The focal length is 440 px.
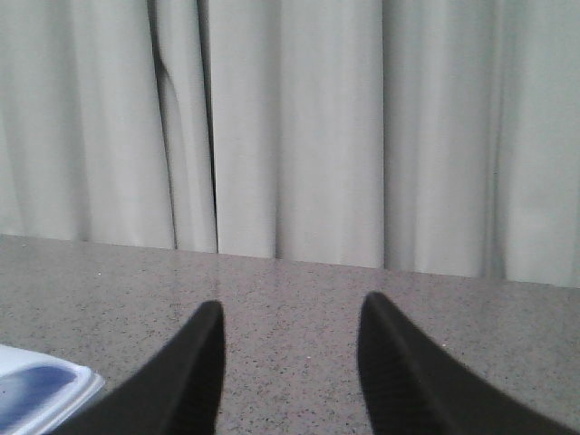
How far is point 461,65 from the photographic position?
577 mm

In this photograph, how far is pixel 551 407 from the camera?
1.176 feet

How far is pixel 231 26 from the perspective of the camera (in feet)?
2.033

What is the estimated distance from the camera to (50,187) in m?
0.744

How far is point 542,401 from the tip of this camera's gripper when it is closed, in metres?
0.344

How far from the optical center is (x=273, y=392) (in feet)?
1.225

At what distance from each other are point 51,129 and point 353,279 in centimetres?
53.6

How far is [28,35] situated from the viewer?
0.686 m

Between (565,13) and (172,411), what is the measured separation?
0.644 meters

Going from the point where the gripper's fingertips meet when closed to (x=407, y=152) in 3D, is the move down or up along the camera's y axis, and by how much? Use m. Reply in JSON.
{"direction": "up", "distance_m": 0.110}

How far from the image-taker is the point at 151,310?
0.515 m

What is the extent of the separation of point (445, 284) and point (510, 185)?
0.158m

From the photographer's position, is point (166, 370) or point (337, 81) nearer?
point (166, 370)

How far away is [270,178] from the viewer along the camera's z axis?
668 millimetres

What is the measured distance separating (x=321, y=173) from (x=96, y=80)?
391 mm

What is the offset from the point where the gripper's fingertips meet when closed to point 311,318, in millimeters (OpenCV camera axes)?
(19, 93, 381)

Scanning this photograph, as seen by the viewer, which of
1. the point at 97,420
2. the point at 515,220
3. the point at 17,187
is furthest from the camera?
the point at 17,187

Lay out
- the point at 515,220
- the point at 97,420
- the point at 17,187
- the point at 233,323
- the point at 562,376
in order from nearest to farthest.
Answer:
the point at 97,420, the point at 562,376, the point at 233,323, the point at 515,220, the point at 17,187

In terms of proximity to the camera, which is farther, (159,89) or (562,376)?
(159,89)

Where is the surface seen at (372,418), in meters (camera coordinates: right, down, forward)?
(0.019, 0.049, 0.105)

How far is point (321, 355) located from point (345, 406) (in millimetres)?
73

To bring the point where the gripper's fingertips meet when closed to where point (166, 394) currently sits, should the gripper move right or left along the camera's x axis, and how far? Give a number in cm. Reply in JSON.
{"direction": "left", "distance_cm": 2.1}

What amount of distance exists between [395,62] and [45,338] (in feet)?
1.764

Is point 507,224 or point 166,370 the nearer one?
point 166,370

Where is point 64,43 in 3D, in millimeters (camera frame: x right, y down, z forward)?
(-363, -260, 710)

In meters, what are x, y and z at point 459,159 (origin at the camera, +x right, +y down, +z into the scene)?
(0.223, -0.064, 0.597)

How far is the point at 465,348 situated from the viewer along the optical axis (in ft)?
1.448
